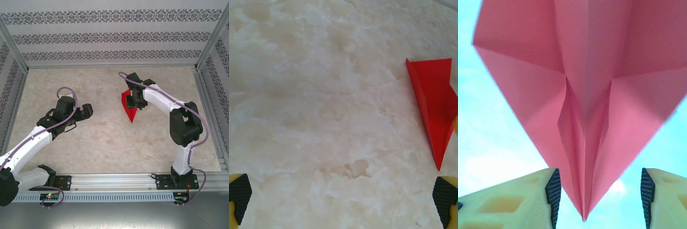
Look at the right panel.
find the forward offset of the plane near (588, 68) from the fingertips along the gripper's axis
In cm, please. About 3.5 centimetres
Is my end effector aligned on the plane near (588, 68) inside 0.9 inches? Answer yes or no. No
